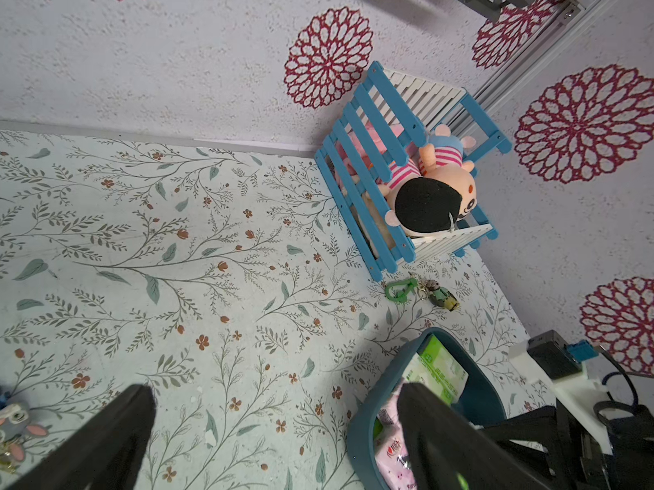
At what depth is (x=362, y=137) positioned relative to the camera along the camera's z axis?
52.2 centimetres

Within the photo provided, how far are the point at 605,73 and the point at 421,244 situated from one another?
0.484 metres

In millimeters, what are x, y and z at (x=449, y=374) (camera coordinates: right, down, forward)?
(177, 180, 443)

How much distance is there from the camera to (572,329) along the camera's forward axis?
68.3cm

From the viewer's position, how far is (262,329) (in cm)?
38.3

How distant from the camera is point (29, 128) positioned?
1.121ft

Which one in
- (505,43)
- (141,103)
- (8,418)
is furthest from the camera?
(505,43)

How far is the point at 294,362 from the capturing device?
0.385 meters

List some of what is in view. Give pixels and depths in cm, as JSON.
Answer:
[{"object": "green carabiner", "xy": [401, 291], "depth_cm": 55.9}, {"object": "small figure keychain", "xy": [441, 297], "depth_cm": 59.0}, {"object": "rabbit keychain", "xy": [3, 419], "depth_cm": 19.4}]

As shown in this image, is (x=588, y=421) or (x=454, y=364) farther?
(x=454, y=364)

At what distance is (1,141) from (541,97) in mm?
995

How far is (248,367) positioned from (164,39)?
1.476 feet

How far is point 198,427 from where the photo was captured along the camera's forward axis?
0.954 ft

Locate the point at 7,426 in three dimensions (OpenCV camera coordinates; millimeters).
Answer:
(-273, 147, 194)

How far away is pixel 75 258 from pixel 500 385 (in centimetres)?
73.0

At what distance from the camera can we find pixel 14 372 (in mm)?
226

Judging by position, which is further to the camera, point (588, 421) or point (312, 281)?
point (312, 281)

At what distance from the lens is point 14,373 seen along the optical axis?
0.226 m
